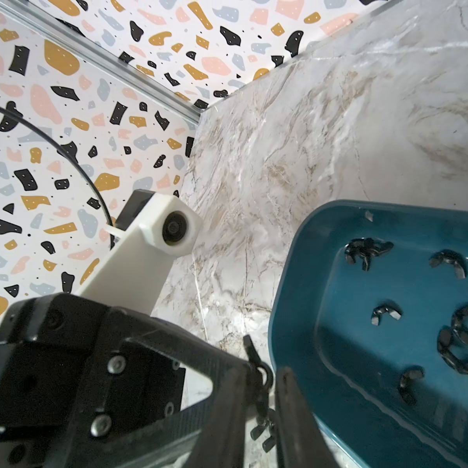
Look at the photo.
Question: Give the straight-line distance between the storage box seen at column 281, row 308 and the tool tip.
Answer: 16.6 cm

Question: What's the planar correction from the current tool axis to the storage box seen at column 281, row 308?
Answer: 1.9 cm to the right, then 9.0 cm down

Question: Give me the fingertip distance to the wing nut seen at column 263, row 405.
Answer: 0.8 cm

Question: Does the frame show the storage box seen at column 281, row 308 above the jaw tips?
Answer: yes

